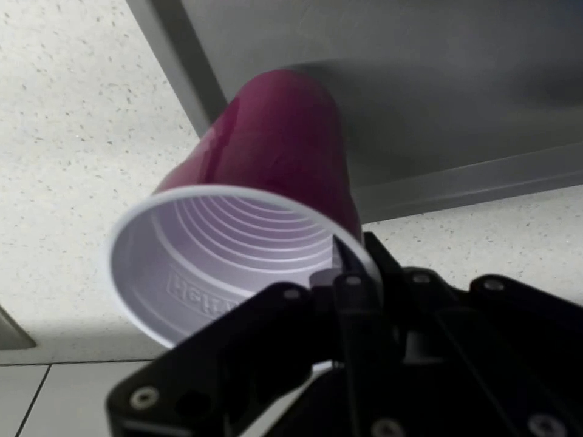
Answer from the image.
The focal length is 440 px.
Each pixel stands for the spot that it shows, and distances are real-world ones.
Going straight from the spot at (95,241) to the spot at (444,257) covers 11.0 inches.
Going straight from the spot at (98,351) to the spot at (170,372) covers 17.6 inches.
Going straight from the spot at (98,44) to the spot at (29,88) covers 2.3 inches.
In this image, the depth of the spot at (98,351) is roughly 18.9 inches.
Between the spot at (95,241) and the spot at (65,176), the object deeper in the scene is the spot at (95,241).
